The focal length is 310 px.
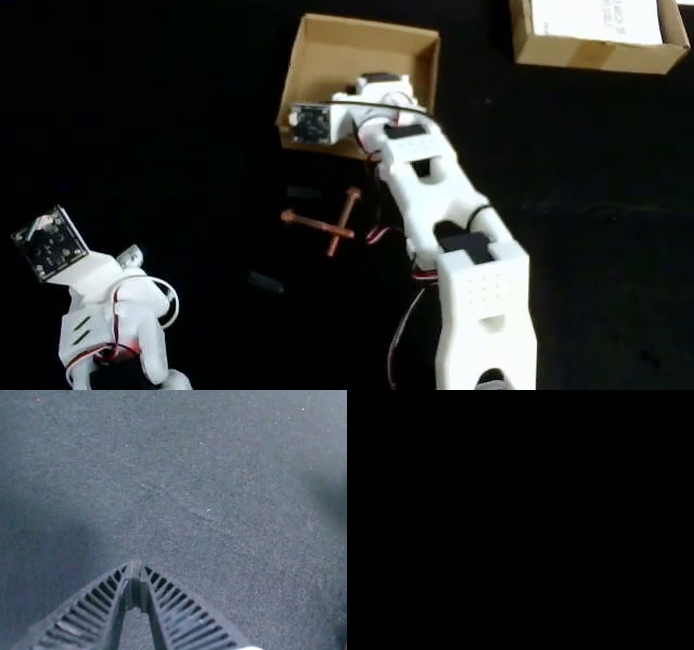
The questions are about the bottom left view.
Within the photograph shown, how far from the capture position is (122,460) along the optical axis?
0.677 ft

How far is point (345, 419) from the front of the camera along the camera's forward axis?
0.29m

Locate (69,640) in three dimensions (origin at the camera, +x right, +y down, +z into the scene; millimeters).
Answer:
(-28, 33, 85)

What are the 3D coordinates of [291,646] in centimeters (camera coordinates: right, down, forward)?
(6.9, 7.4, 18.6)

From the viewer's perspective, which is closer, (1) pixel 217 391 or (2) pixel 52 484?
(2) pixel 52 484

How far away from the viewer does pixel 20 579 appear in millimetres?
157

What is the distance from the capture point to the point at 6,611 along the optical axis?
0.489 ft

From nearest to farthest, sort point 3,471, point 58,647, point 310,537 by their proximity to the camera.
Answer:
point 58,647 < point 3,471 < point 310,537

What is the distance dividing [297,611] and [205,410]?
0.16 m

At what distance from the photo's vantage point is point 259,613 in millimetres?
189

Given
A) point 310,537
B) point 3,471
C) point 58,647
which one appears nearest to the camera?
point 58,647

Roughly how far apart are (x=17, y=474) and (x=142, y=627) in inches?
4.46

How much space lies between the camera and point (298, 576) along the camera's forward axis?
0.21 metres

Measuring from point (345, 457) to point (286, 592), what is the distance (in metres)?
0.14

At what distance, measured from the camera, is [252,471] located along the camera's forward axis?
0.24 metres

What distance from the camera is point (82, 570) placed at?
16.9cm

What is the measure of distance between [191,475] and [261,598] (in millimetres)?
93

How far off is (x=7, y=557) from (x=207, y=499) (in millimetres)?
126

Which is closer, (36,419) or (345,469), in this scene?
(36,419)

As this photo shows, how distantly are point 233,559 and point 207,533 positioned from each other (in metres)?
0.02

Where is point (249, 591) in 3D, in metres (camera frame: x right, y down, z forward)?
(0.047, 0.044, 0.194)

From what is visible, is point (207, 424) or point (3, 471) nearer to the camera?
point (3, 471)

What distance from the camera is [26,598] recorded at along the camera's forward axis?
0.15 metres
